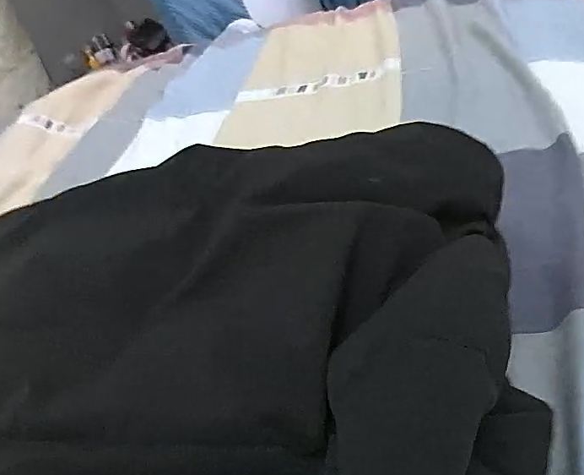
the point at [489, 48] depth estimate - 53cm
straight-line distance the point at [427, 185] to the point at [398, 450] - 14cm
the point at [427, 185] depth - 22cm
